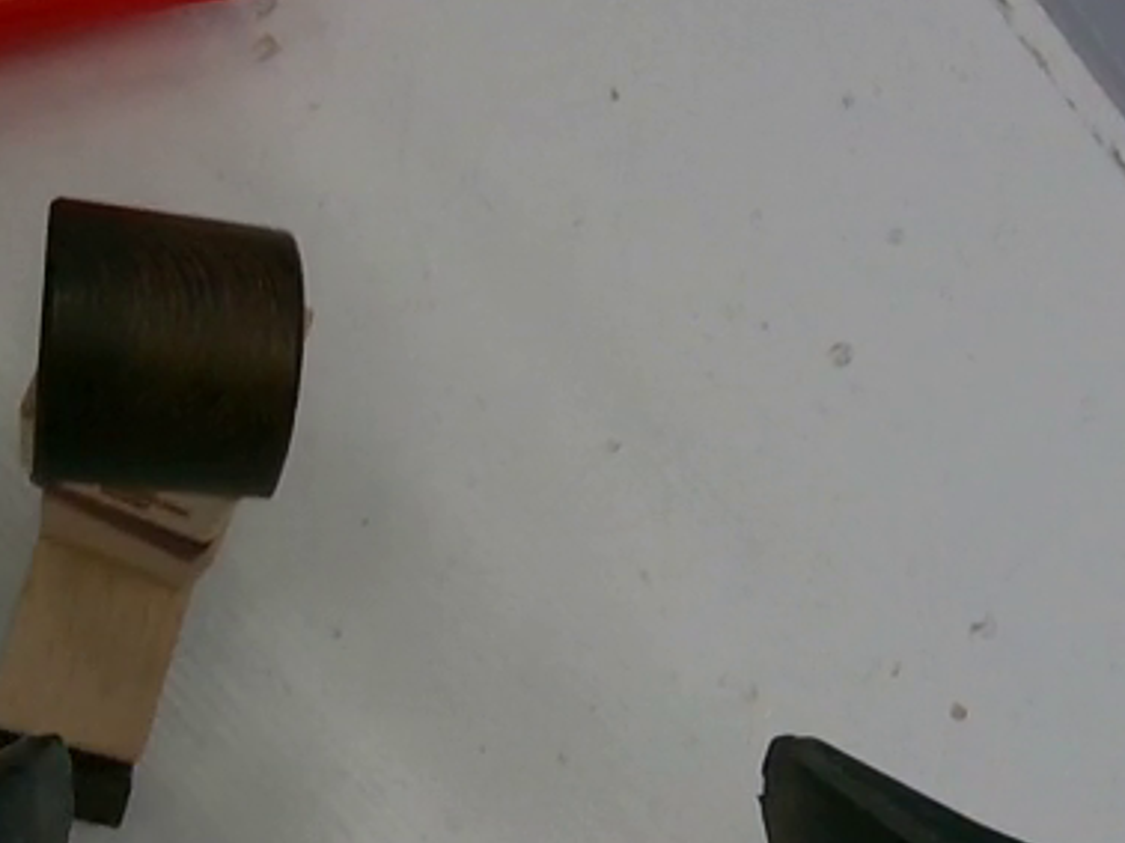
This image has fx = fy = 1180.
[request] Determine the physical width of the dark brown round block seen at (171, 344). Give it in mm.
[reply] Approximately 30 millimeters.
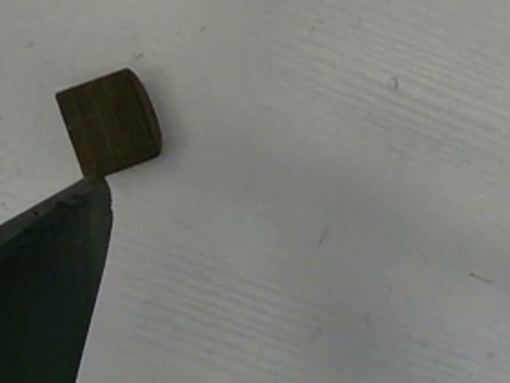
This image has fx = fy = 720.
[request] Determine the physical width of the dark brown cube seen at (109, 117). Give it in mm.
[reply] Approximately 31 millimeters.
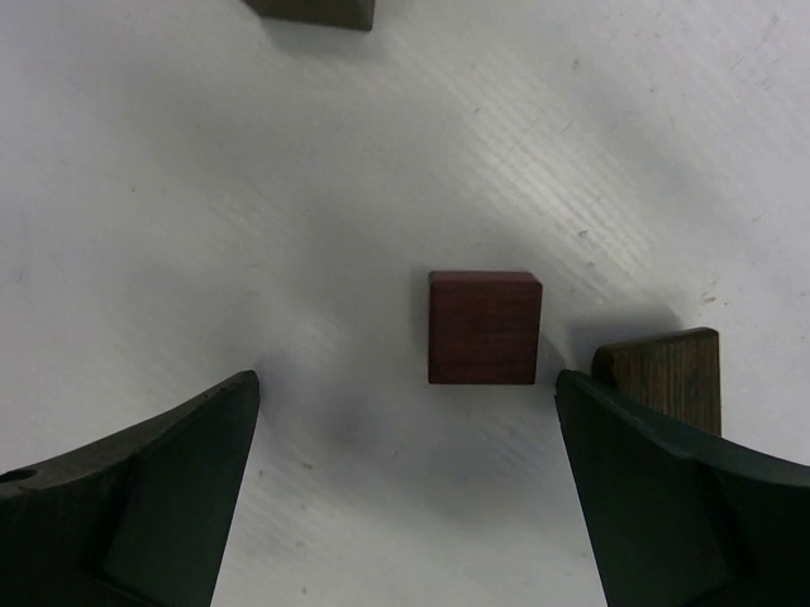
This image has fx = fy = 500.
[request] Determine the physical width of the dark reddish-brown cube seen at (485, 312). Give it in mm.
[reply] Approximately 29 millimeters.
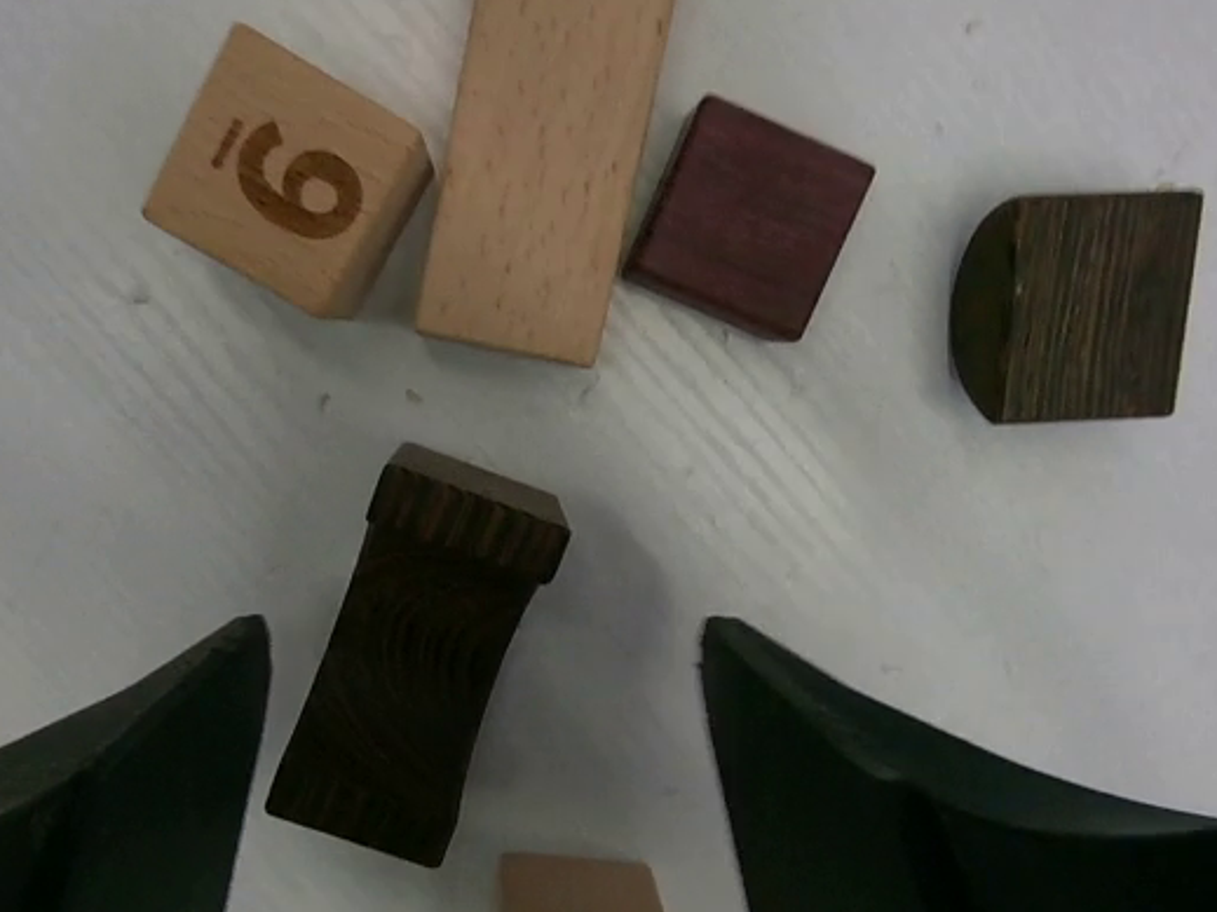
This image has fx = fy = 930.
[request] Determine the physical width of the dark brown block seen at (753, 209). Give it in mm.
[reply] Approximately 30 millimeters.
